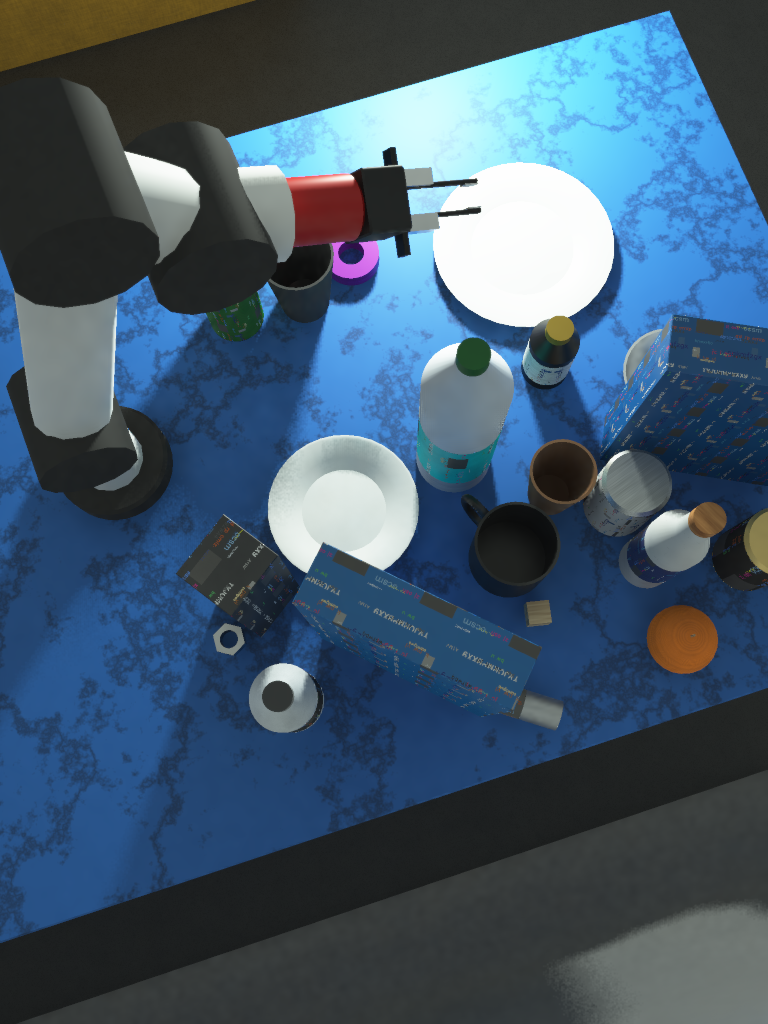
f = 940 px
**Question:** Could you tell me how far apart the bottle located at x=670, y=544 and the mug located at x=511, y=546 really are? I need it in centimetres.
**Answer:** 21.1

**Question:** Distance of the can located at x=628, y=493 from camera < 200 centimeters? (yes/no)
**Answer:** yes

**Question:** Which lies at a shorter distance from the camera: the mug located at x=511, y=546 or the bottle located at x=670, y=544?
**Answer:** bottle

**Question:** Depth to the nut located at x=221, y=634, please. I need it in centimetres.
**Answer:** 105.1

